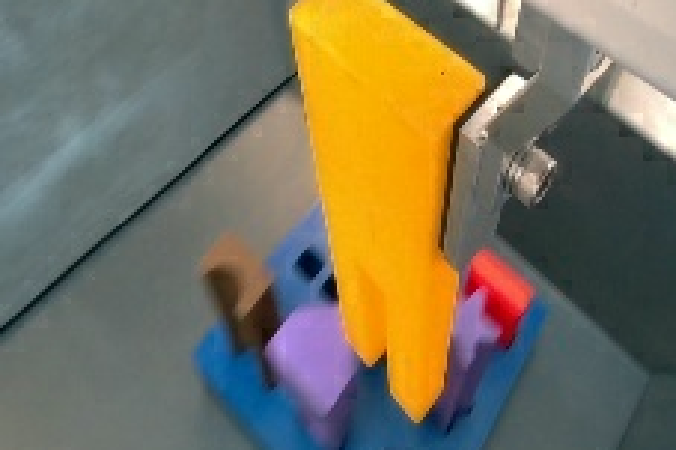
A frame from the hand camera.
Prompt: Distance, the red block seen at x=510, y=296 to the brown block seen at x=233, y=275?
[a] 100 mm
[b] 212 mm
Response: b

